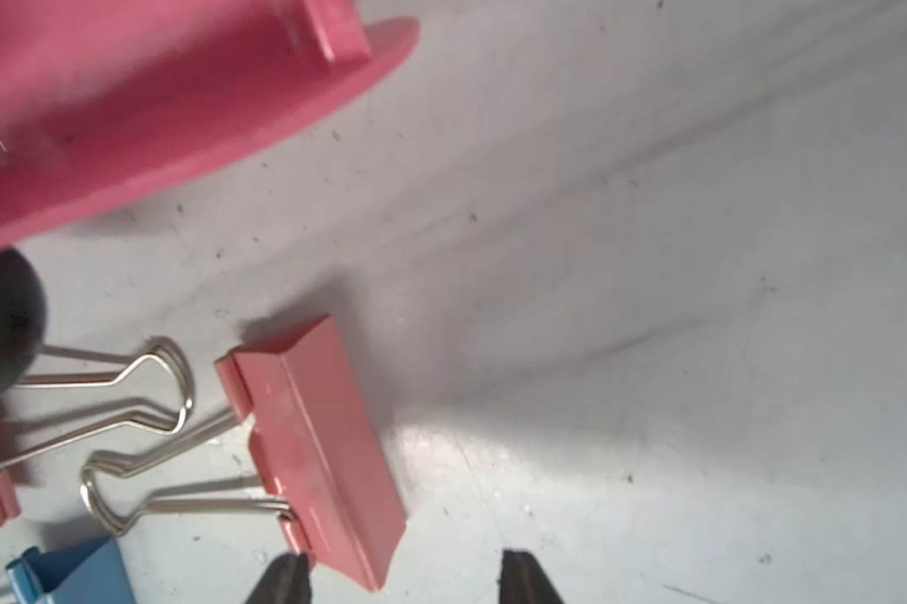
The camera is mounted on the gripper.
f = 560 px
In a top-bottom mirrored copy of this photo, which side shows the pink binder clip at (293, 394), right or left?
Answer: left
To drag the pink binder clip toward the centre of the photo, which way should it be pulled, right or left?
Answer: right
